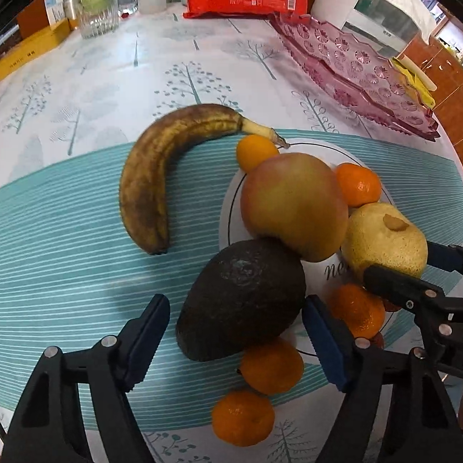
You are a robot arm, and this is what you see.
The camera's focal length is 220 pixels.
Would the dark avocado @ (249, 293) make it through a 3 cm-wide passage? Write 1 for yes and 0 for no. 0
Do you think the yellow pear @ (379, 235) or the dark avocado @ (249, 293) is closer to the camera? The dark avocado
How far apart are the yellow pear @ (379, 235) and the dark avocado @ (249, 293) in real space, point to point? About 3.6 in
